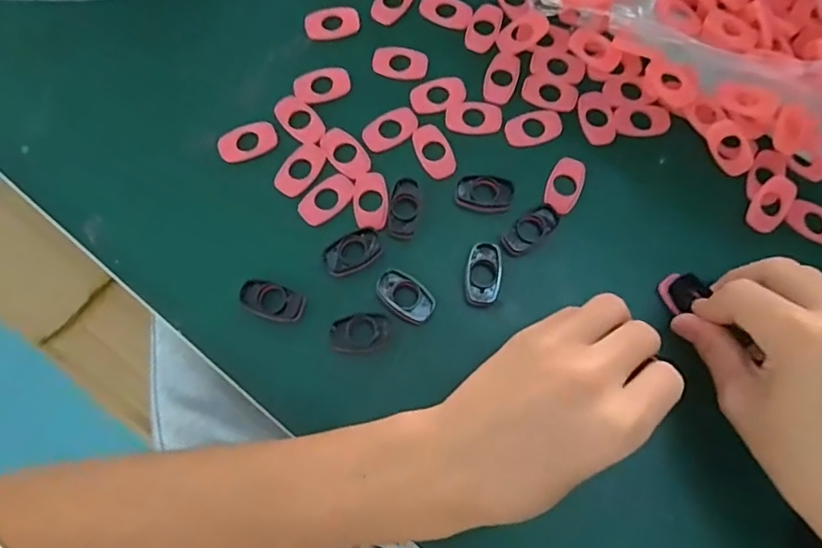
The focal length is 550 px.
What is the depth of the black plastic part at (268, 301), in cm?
28.6
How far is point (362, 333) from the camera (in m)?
0.280
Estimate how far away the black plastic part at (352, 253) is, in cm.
29.3
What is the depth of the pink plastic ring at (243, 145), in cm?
31.3
